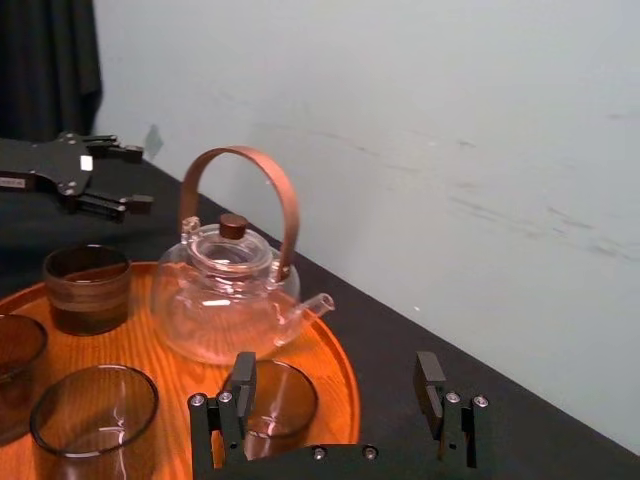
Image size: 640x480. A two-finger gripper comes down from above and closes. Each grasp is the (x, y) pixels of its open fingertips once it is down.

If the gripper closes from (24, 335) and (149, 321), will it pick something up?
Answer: No

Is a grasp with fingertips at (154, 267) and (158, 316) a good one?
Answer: No

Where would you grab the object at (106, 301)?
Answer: [[31, 293], [142, 285]]

